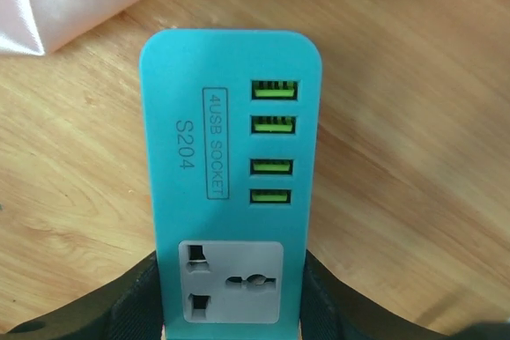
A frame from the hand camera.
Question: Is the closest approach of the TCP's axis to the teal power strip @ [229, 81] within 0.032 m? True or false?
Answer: false

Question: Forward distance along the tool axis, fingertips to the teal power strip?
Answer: Roughly 0.009 m ahead of the tips.

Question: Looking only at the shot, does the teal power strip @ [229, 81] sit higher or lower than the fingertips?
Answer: In the shot, the teal power strip @ [229, 81] appears higher than the fingertips.

